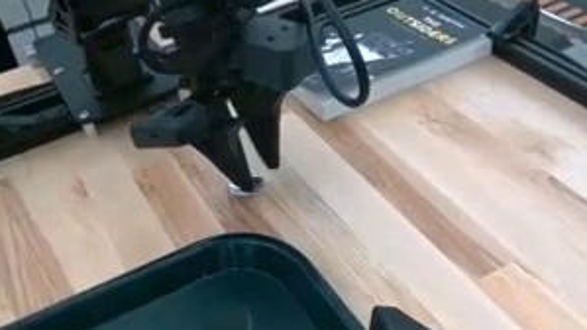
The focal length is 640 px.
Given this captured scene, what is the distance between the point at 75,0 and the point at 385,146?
321mm

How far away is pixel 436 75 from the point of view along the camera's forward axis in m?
0.700

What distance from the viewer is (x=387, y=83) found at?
67.5 centimetres

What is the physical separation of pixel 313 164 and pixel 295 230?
8.9cm

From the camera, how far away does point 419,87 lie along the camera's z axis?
0.687 metres

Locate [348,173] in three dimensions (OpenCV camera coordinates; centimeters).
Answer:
(4.9, 0.9, 58.8)

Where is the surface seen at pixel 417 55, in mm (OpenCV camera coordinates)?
(130, -114, 701)

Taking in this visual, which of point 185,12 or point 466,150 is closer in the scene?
point 185,12

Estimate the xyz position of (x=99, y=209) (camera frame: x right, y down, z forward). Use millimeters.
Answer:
(-179, 41, 574)

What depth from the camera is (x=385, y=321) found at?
0.097 meters

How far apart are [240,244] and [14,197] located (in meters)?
0.252

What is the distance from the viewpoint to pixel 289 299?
0.468 m

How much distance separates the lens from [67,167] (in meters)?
0.626

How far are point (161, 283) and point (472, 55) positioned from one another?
1.403 ft

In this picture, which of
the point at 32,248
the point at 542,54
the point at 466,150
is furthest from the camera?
the point at 542,54

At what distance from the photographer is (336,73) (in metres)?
0.693

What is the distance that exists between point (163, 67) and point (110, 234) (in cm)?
15.8

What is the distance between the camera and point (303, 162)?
0.606m

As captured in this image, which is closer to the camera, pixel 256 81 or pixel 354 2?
pixel 256 81

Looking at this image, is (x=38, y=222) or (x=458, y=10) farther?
(x=458, y=10)

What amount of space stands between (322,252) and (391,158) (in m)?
0.134

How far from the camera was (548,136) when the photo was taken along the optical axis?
1.984ft

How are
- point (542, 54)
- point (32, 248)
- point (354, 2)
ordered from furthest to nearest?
point (354, 2)
point (542, 54)
point (32, 248)
